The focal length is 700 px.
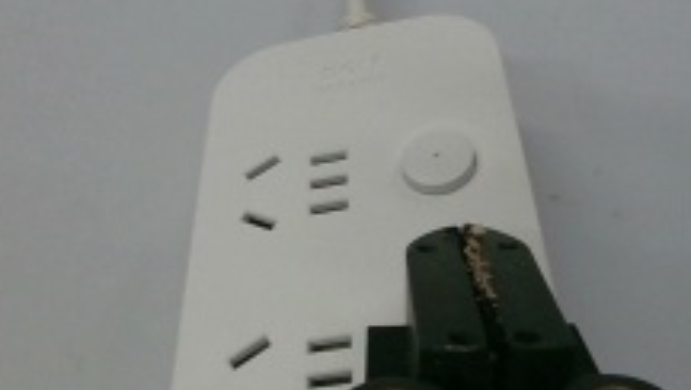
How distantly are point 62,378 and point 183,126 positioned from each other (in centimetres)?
7.8

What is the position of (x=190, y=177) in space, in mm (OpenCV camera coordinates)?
(-42, -5, 194)

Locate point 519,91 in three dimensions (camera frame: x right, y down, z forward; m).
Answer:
(0.047, -0.028, 0.183)

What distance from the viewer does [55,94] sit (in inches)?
9.12

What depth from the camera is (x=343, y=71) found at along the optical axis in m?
0.159

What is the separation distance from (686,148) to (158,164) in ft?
0.457

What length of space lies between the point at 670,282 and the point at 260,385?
8.7 centimetres

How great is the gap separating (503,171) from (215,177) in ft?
0.198

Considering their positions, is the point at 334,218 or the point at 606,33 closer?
the point at 334,218

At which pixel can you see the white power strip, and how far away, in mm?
[353, 266], 128 mm

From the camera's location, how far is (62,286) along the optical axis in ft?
0.600

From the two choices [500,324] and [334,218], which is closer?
[500,324]

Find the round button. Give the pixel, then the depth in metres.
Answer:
(443, 164), 0.133 metres

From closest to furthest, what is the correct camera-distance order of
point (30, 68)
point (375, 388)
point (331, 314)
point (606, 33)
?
point (375, 388) < point (331, 314) < point (606, 33) < point (30, 68)

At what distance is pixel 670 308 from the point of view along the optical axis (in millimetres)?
137

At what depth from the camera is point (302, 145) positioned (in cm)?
14.9

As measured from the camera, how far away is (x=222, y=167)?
15.1 centimetres

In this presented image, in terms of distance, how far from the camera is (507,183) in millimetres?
130

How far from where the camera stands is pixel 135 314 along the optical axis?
0.563ft
